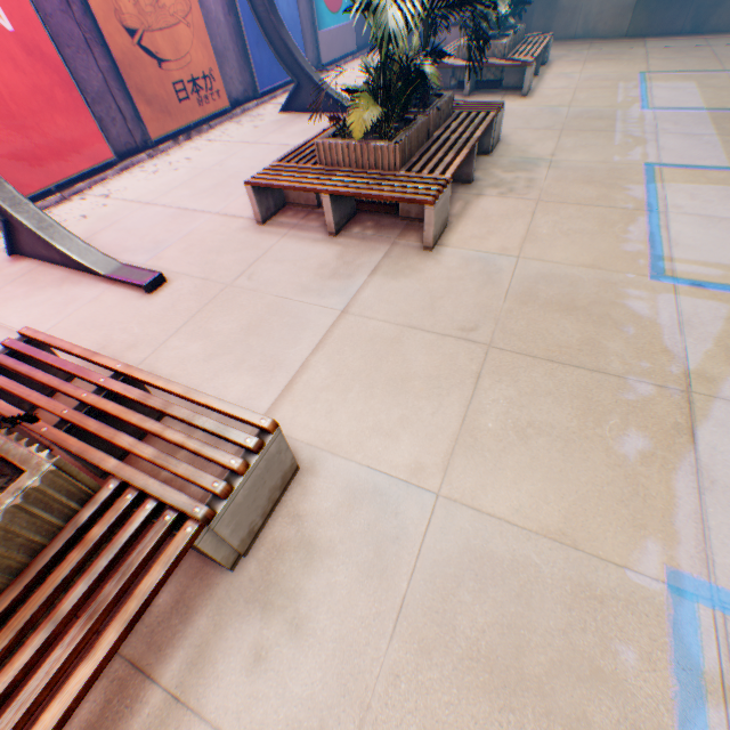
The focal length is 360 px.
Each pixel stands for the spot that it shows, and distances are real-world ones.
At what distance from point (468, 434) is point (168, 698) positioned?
2295 mm

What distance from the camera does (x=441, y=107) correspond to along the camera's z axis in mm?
5555

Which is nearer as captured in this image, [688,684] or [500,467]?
[688,684]

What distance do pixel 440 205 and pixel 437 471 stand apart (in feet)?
10.3

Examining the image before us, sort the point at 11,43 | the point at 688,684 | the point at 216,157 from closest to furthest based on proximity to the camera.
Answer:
1. the point at 688,684
2. the point at 11,43
3. the point at 216,157

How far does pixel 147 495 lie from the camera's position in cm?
201

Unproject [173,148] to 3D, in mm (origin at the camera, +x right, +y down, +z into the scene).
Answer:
(-4339, -4909, 8289)

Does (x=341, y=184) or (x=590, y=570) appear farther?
(x=341, y=184)

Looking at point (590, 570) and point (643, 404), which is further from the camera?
point (643, 404)

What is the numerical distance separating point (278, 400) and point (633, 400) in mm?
2789

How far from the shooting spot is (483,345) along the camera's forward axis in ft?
10.9

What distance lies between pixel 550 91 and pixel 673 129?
340 cm

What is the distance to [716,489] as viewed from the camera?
229 centimetres

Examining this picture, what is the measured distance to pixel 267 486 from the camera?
90.3 inches

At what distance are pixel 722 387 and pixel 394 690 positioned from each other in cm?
311

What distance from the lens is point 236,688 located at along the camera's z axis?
1.86 metres

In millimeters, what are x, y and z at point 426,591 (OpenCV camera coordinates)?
(345, 1282, 2066)

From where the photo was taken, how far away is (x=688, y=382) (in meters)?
2.84

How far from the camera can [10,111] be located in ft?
18.9

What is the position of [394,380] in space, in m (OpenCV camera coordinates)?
(0.25, 0.13, 3.13)

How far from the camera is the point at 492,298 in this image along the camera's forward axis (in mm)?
3736

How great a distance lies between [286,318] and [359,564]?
8.09 feet

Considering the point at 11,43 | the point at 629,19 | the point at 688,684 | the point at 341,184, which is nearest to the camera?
the point at 688,684
